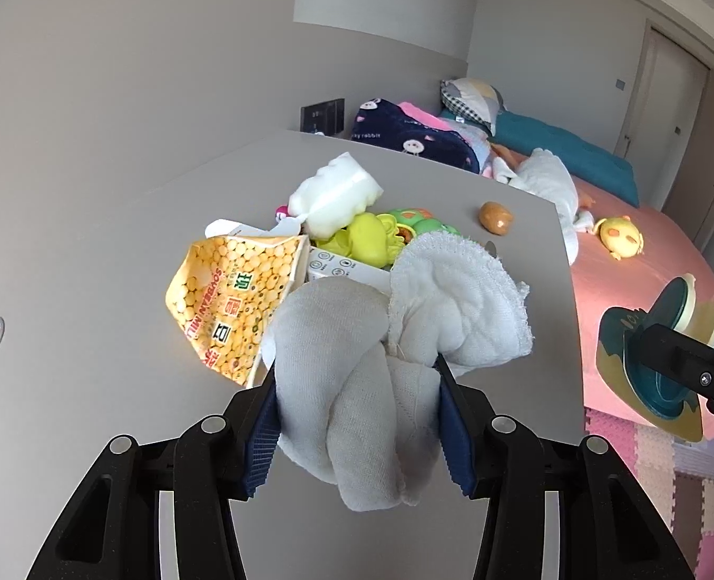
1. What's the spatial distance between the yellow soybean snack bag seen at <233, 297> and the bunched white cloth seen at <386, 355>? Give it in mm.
112 millimetres
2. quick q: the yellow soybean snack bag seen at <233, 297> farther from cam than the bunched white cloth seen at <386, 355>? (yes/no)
Yes
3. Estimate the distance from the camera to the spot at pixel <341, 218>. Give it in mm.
236 millimetres
